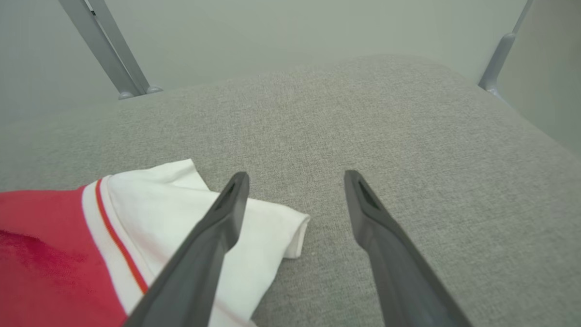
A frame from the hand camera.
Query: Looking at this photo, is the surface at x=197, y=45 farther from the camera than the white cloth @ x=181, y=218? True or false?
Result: True
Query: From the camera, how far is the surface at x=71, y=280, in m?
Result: Roughly 0.122 metres
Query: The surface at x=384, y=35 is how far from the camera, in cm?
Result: Roughly 56.6 centimetres
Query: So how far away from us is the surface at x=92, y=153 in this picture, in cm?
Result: Roughly 20.7 centimetres
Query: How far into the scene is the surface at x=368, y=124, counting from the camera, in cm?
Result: Roughly 20.5 centimetres
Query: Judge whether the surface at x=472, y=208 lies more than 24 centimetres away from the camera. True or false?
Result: False
